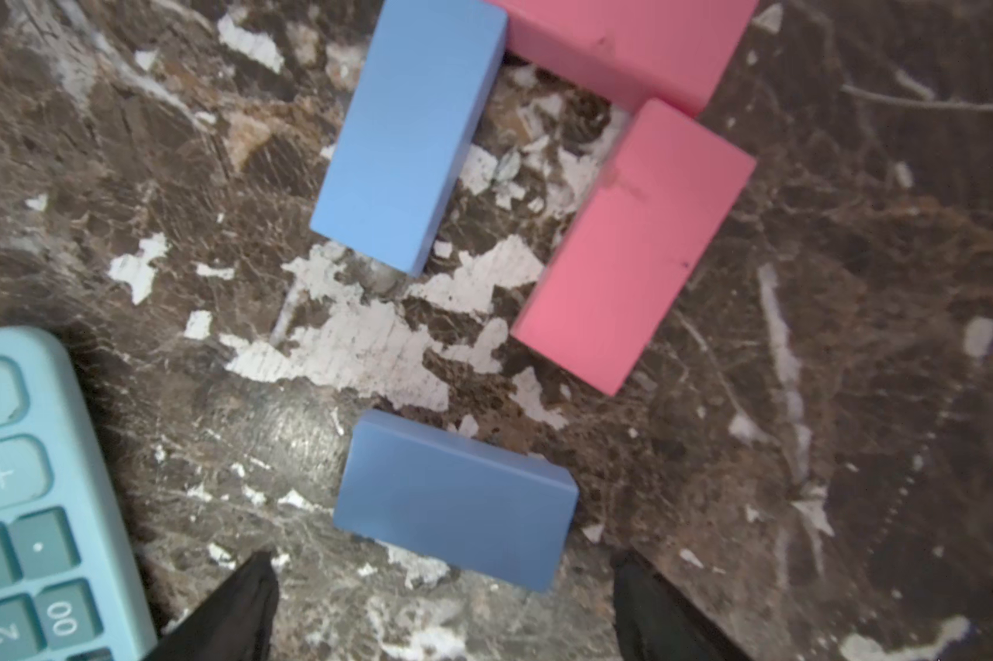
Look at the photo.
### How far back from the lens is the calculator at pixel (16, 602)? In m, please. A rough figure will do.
0.12 m.

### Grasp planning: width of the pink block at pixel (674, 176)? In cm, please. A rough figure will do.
3 cm.

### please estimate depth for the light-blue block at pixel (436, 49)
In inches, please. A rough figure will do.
4 in.

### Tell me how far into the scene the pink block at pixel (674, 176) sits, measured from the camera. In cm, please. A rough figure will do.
9 cm.

